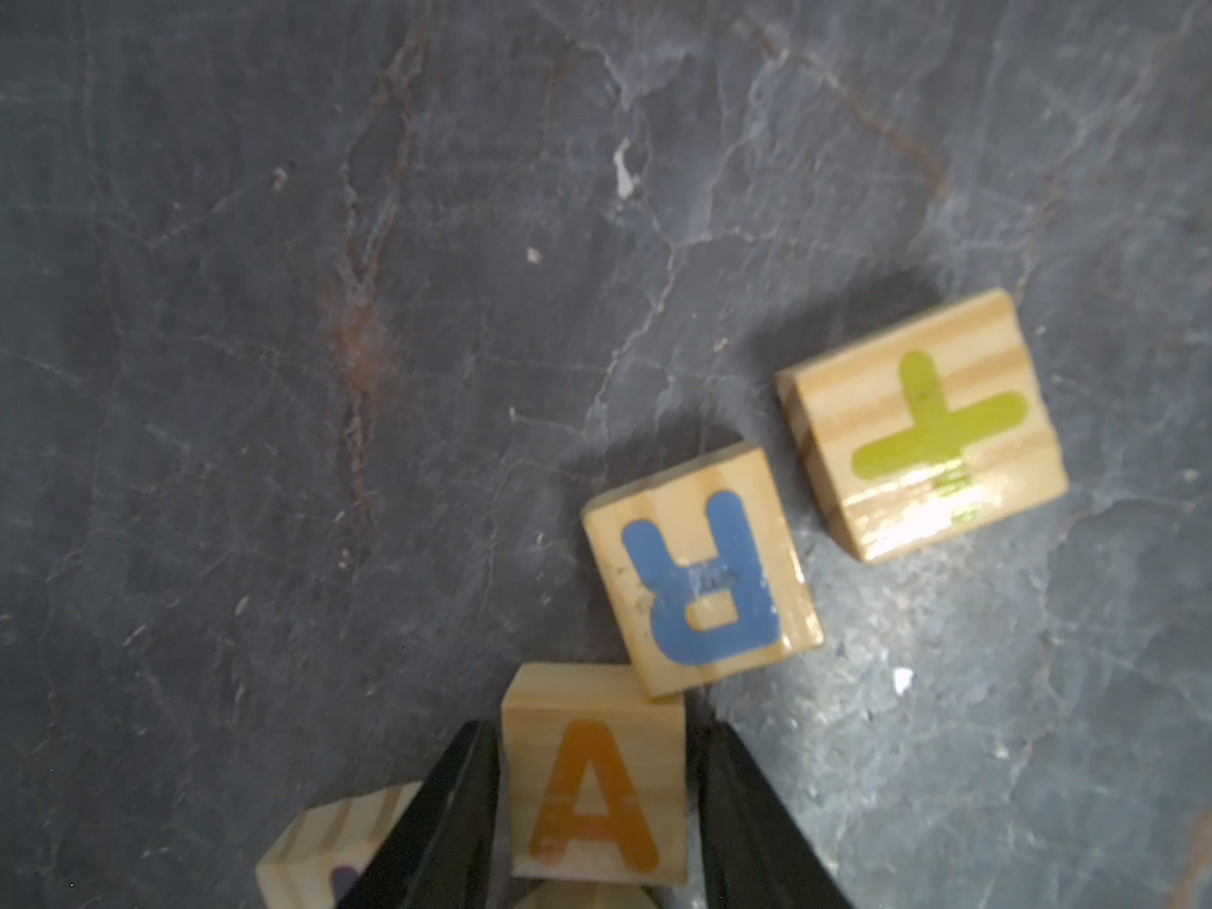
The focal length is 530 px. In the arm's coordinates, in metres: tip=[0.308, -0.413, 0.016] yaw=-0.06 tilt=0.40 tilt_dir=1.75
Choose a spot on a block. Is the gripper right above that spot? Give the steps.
Block: pixel (591, 783)
Going straight down, the gripper lands at: (593, 755)
Offset right in the picture ≈ 0.001 m
Offset up in the picture ≈ 0.002 m
Picture right, in the arm's axes = (cos(yaw), sin(yaw)) = (cos(-0.06), sin(-0.06)) = (0.998, -0.060)
Picture up, in the arm's axes = (-sin(yaw), cos(yaw)) = (0.060, 0.998)
Move = offset right · picture right + offset up · picture up = 0.001 · (0.998, -0.060) + 0.002 · (0.060, 0.998) = (0.001, 0.002) m
Target = tip + move = (0.308, -0.413) + (0.001, 0.002) = (0.309, -0.411) m
Distance to move = √(0.001² + 0.002²) = 0.002 m
Lined up (within 0.02 m)? 0.002 < 0.02, so yes
